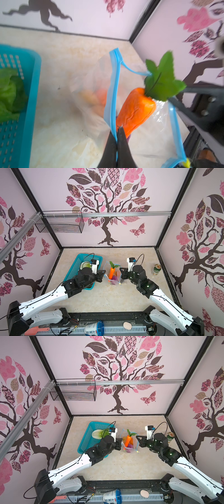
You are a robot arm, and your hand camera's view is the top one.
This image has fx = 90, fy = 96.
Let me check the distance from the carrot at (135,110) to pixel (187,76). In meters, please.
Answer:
0.588 meters
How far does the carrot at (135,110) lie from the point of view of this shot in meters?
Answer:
0.134 meters
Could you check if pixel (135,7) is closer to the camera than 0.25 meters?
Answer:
no
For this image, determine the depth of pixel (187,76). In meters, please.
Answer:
0.541 meters
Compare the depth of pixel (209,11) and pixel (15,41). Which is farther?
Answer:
pixel (209,11)
